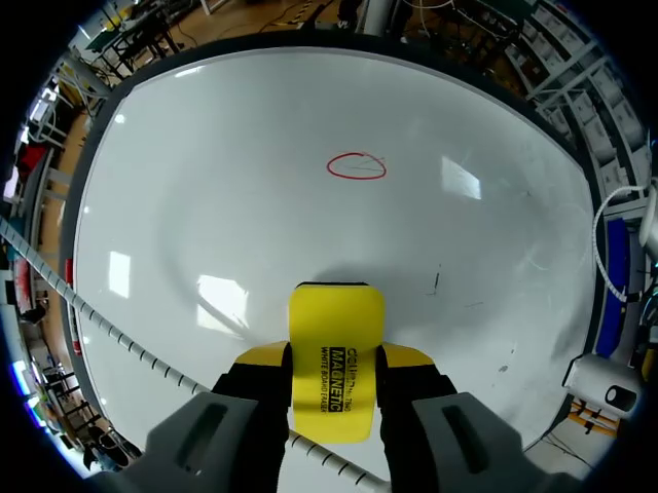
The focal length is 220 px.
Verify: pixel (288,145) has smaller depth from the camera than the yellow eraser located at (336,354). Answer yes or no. no
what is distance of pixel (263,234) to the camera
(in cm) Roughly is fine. 15 cm
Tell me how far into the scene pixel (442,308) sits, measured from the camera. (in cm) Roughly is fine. 15 cm
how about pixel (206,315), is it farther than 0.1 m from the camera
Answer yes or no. yes
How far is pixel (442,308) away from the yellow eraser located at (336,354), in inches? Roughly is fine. 4 in
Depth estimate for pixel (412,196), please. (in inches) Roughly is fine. 6 in
